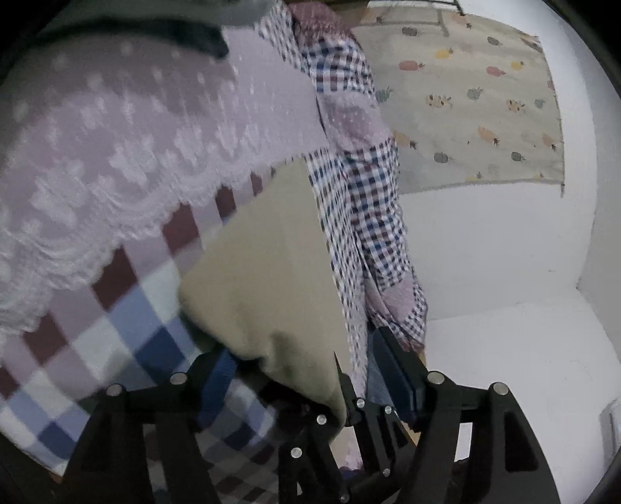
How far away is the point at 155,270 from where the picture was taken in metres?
0.102

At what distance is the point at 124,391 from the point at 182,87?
16.5 cm

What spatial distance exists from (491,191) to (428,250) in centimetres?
61.2

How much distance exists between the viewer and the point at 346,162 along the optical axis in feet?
2.603

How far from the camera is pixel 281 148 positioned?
0.295 meters

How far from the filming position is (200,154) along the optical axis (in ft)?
0.418

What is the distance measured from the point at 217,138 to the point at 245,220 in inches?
2.54

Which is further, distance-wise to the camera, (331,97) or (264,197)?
(331,97)

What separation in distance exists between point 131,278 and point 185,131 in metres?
0.090

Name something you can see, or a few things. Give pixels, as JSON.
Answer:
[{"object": "beige garment", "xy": [264, 271]}, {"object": "lilac lace cover", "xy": [117, 155]}]

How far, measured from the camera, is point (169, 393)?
6.7cm

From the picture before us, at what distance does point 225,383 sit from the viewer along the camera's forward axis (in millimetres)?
96

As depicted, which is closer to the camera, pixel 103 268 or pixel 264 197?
pixel 103 268

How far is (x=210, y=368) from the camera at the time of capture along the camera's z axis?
0.088m

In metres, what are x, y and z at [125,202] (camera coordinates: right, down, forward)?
(-0.082, -0.030, 0.084)

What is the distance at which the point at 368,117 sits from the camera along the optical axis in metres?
0.695

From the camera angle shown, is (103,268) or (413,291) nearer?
(103,268)

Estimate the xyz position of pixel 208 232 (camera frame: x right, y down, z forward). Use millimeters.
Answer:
(-59, -22, 137)
